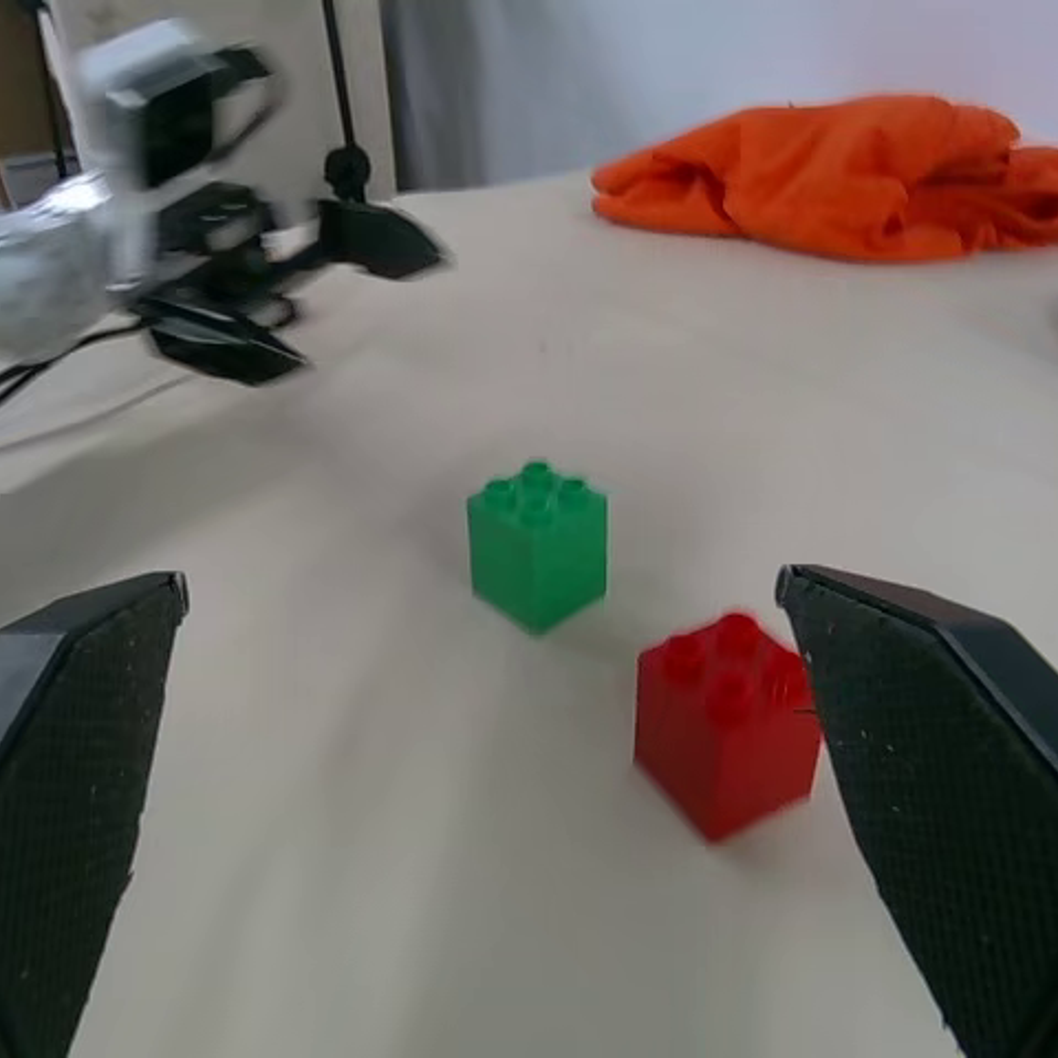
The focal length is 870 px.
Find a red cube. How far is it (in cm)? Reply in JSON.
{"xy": [726, 717], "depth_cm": 18.6}
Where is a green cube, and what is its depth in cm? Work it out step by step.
Position in the image: (538, 519)
Opposite edges: (537, 463), (537, 631)
Apparent size = 631 - 463 = 168 px
Physical size: about 5.2 cm
Depth = focal length * physical size / apparent size = 870 * 5.2 / 168 = 26.9 cm
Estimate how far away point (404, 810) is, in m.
0.22
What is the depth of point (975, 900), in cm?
6.8
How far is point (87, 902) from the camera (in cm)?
7.4
